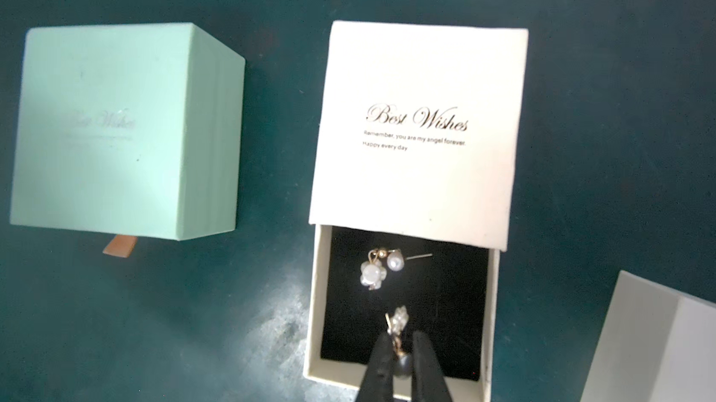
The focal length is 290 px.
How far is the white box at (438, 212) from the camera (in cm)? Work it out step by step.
Real size ~ 8.1 cm
Opposite edges: (311, 200), (508, 220)
Apparent size = sqrt((508 - 311)**2 + (220 - 200)**2) = 198 px
Depth = focal length * real size / apparent size = 290 * 8.1 / 198 = 11.9 cm
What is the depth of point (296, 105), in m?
0.167
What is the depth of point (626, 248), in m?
0.140
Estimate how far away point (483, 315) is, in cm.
12.9
